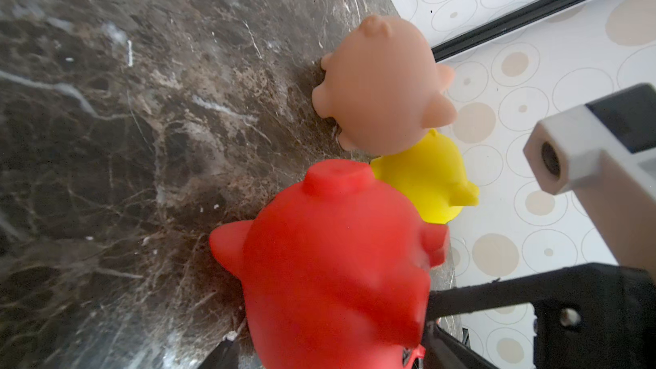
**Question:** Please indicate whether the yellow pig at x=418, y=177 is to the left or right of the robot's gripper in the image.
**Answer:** right

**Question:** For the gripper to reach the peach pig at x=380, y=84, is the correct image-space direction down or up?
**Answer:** up

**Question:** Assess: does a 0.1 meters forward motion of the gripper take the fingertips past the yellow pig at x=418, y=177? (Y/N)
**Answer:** N

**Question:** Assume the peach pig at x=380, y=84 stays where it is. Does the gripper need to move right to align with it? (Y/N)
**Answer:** Y

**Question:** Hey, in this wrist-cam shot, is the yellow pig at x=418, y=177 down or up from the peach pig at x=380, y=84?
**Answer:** down

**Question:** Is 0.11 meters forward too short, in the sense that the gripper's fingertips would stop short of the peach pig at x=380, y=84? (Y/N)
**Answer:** Y

